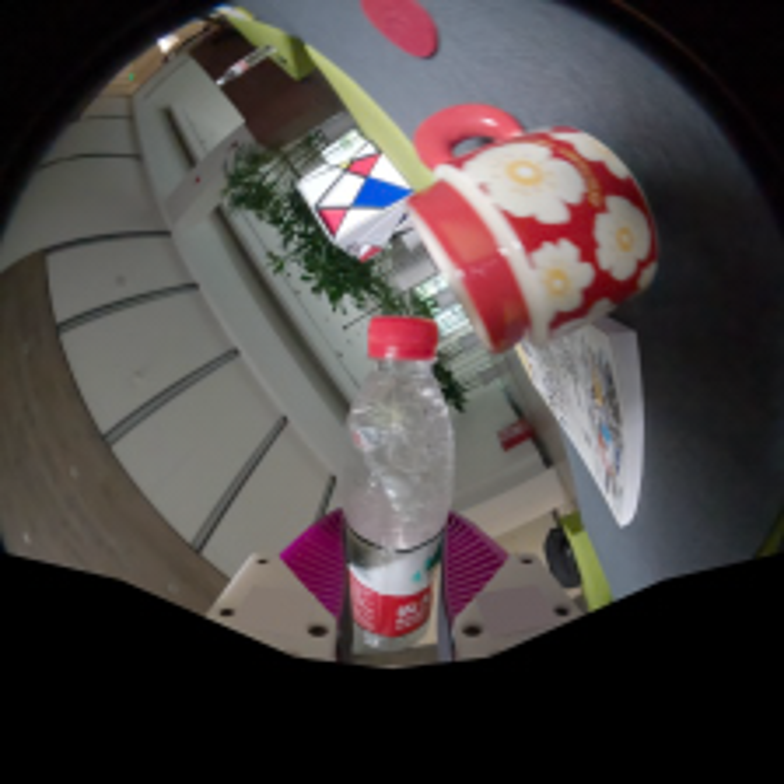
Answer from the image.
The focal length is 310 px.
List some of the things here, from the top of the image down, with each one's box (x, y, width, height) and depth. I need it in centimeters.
1. red floral mug: [410, 105, 248, 249], 7.8 cm
2. colorful geometric box: [298, 130, 115, 129], 56.8 cm

